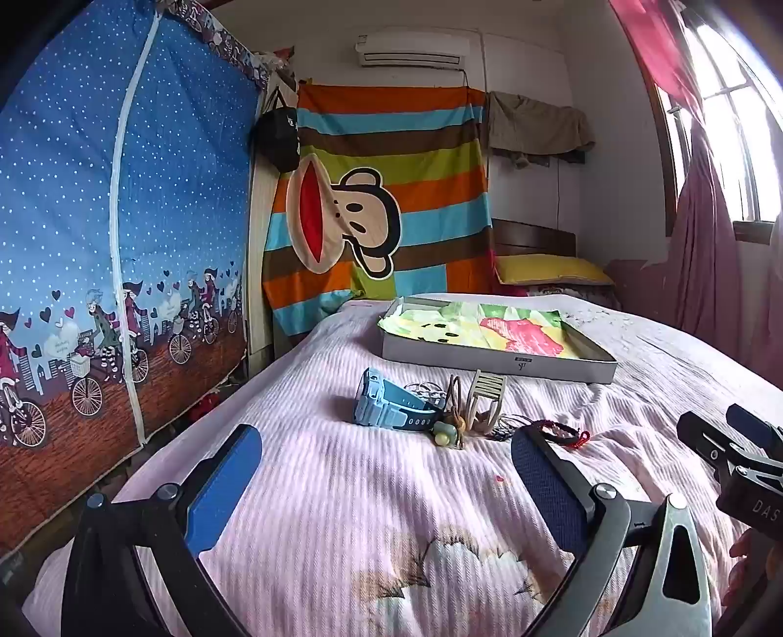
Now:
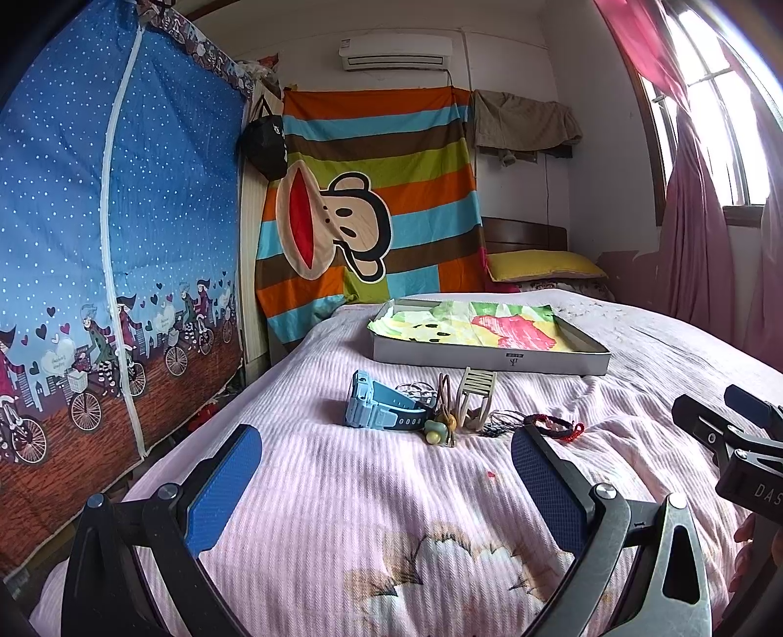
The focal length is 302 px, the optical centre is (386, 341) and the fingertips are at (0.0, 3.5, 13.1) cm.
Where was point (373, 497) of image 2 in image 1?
[382, 497]
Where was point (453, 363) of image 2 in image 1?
[461, 364]
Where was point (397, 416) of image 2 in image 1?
[407, 416]
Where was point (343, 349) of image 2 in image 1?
[352, 346]
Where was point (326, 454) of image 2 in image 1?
[335, 452]
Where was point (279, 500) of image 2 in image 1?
[287, 498]
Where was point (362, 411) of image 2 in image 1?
[372, 409]
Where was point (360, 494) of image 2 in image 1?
[369, 494]
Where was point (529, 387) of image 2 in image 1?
[536, 392]
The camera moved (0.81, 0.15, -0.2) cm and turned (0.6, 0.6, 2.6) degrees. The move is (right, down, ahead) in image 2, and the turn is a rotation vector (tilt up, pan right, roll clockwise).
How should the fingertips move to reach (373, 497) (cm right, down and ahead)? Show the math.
In image 1: (382, 497)
Lens distortion: too large to triangulate
Depth ≈ 16.3 cm
Right of the camera ≈ -0.8 cm
Down from the camera ≈ 9.2 cm
From the fingertips = (right, down, depth) - fingertips = (-0.8, 9.2, 16.3) - (0.0, 3.5, 13.1) = (-0.8, 5.7, 3.2) cm
Is that point where the fingertips would close? no
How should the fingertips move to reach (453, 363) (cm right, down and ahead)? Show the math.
In image 1: (461, 364)
Lens distortion: small
With the camera's turn undone = (461, 364) rotated by (-0.6, -0.6, -2.6) degrees = (459, 364)
Disparity in x = 459 - 453 = 6 px, too small to triangulate
Depth ≈ 37.1 cm
Right of the camera = (x - centre x) * depth / focal length = (453 - 386) * 37.1 / 302 = 8.2 cm
Down from the camera = (y - centre y) * depth / focal length = (363 - 341) * 37.1 / 302 = 2.7 cm
From the fingertips = (right, down, depth) - fingertips = (8.2, 2.7, 37.1) - (0.0, 3.5, 13.1) = (8.2, -0.8, 24.0) cm
Is that point where the fingertips would close? no
